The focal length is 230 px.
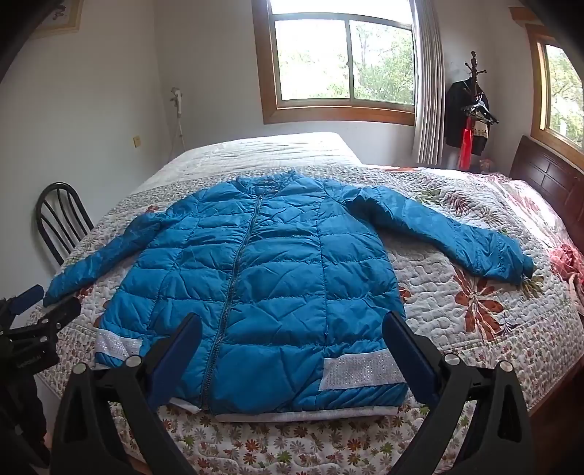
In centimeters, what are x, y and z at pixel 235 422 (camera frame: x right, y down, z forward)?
(-5.7, 17.6, 17.3)

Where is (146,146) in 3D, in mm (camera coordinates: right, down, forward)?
(-1242, -878, 1472)

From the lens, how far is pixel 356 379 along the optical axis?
0.18 meters

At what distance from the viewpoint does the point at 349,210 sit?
1.394ft

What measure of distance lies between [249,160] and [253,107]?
1.25 m

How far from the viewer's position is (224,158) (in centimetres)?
93.9

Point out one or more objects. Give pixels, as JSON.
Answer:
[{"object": "wood-framed window", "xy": [339, 62]}]

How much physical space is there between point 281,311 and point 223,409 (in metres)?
0.13

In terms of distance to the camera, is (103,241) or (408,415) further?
(103,241)

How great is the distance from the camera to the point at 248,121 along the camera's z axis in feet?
5.80

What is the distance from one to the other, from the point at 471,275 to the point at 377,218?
227mm

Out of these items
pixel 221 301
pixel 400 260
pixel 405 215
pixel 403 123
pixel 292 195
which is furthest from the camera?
pixel 403 123

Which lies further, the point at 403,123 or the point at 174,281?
the point at 403,123

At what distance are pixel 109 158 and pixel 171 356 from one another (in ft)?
5.67

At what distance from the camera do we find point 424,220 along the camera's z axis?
38.5 centimetres

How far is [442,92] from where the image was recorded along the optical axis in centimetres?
132.4

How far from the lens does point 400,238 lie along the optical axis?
0.38 m

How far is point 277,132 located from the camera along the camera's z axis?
1848mm
